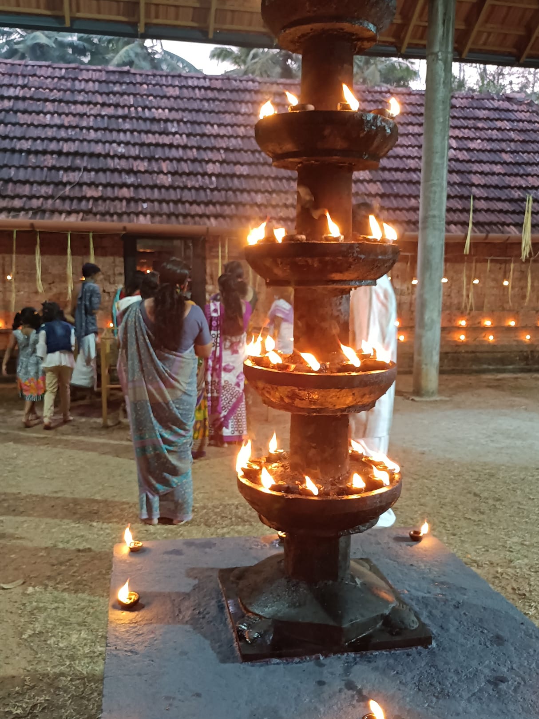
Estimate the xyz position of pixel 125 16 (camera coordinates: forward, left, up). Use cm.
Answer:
(895, 198, 474)

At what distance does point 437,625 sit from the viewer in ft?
8.09

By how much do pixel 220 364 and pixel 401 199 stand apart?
615cm

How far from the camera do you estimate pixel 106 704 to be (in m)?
2.01

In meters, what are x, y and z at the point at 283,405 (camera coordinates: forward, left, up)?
(2.39, -0.05, -0.17)

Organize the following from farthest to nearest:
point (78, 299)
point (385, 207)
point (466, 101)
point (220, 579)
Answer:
point (466, 101)
point (385, 207)
point (78, 299)
point (220, 579)

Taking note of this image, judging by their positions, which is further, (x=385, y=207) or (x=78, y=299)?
(x=385, y=207)

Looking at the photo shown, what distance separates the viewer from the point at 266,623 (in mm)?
2348

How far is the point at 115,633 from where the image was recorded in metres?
2.39

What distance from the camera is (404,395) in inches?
384

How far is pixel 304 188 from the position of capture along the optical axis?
242 cm

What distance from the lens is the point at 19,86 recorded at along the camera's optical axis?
1160 cm

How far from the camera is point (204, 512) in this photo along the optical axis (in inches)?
198

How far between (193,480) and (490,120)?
11.0 metres

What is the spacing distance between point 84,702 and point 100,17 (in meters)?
8.87

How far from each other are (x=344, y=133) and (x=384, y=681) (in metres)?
1.88

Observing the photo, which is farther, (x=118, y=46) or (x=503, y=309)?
(x=118, y=46)

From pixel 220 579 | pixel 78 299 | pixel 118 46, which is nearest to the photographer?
pixel 220 579

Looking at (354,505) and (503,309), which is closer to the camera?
(354,505)

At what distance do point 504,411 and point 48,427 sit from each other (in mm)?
6023

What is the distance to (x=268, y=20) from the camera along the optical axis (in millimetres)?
2397

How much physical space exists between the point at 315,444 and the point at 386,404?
7.02 feet

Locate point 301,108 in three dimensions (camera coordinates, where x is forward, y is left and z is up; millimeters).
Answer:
(2248, -111, 873)
